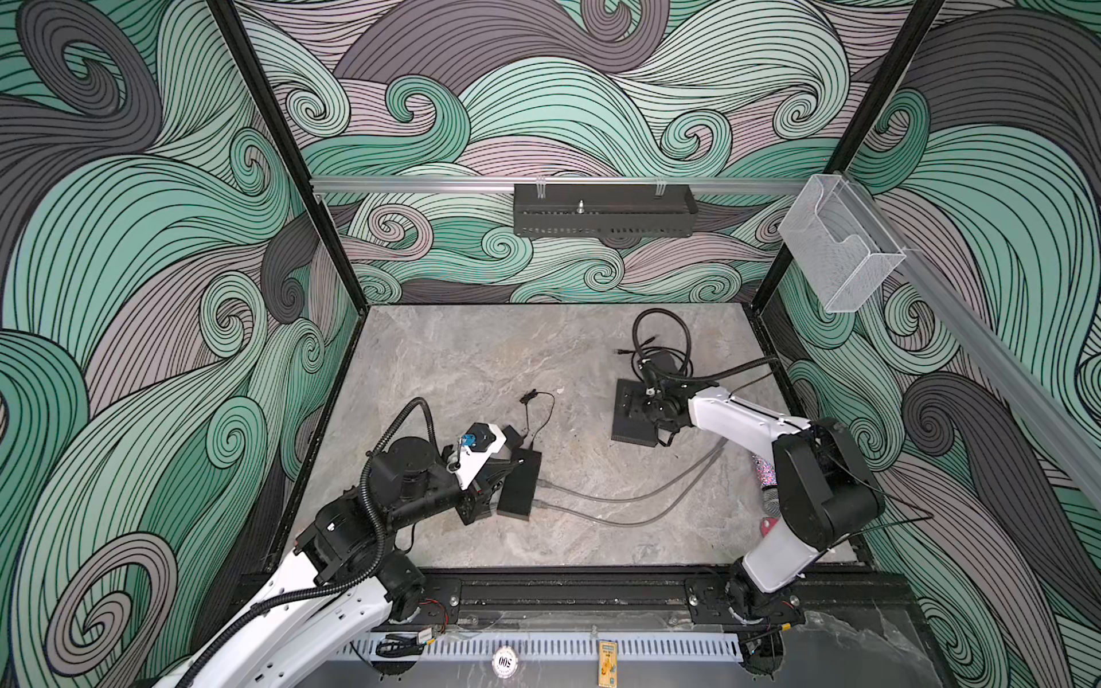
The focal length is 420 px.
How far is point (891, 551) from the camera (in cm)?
81.0
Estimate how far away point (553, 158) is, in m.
0.95
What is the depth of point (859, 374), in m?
0.90
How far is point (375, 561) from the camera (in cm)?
46.5
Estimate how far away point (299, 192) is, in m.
0.98
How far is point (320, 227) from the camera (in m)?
1.06
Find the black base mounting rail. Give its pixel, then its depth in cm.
(448, 599), 74.6 cm
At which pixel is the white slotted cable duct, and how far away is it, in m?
(711, 644), 0.712 m
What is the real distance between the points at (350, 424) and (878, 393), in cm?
115.4
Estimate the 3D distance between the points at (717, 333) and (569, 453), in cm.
57.2
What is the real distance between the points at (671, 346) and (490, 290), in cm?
54.7
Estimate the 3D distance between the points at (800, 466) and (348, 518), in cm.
52.2
